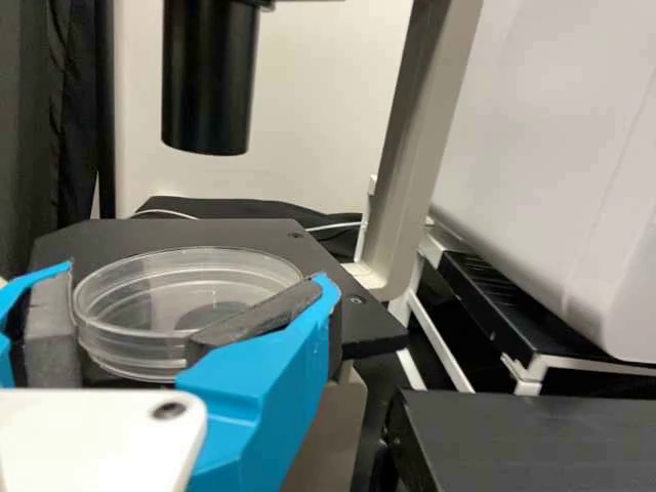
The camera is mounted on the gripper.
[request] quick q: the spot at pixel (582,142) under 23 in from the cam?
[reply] yes
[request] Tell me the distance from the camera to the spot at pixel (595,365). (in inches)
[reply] 11.7 in
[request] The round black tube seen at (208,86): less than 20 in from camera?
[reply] yes
